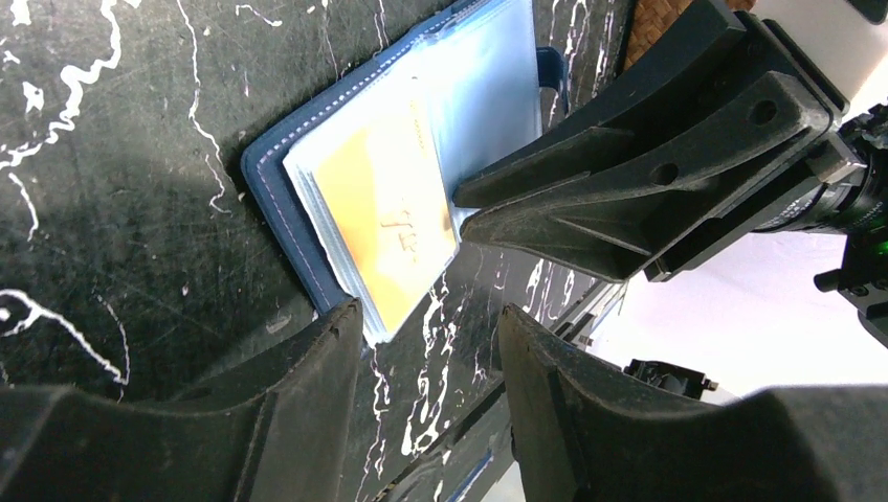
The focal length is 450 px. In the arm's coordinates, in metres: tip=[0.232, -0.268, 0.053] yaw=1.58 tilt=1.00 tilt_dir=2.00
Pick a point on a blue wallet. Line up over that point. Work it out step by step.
Blue wallet: at (479, 62)
Going straight down, the gripper lands at: (364, 281)
Gap right in the picture ≈ 0.075 m
Gap up in the picture ≈ 0.066 m
Picture right, in the arm's axes = (cos(yaw), sin(yaw)) = (cos(1.58), sin(1.58)) = (-0.009, 1.000)
Picture up, in the arm's axes = (-sin(yaw), cos(yaw)) = (-1.000, -0.009)
Move = gap right · picture right + gap up · picture up = 0.075 · (-0.009, 1.000) + 0.066 · (-1.000, -0.009) = (-0.067, 0.074) m
Goal = tip + move = (0.232, -0.268) + (-0.067, 0.074) = (0.165, -0.194) m
Distance to move = √((-0.067)² + 0.074²) = 0.100 m
Lined up already (within 0.02 m)? 0.100 ≥ 0.02, so no
